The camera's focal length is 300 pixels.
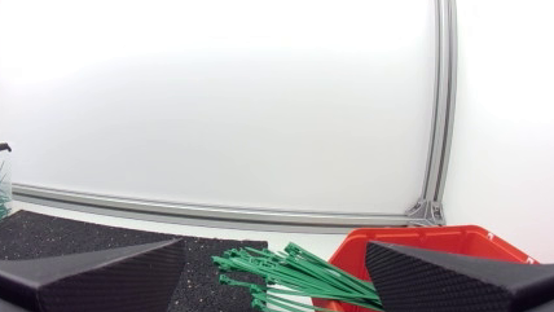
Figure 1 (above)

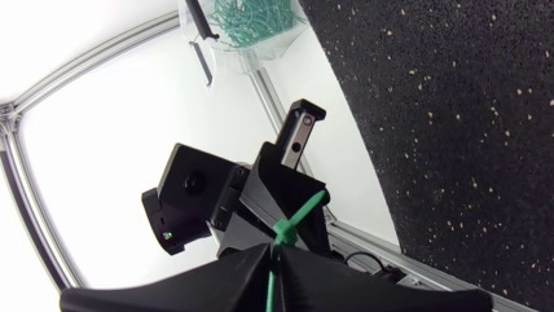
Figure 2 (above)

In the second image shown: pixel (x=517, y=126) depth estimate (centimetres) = 19
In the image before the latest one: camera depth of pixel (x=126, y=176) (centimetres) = 62
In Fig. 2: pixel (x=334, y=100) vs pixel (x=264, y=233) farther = pixel (x=334, y=100)
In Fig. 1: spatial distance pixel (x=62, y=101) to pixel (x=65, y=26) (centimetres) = 20
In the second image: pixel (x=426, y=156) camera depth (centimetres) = 32
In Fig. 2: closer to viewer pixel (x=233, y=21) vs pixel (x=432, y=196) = pixel (x=432, y=196)
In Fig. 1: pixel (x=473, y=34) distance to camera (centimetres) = 47
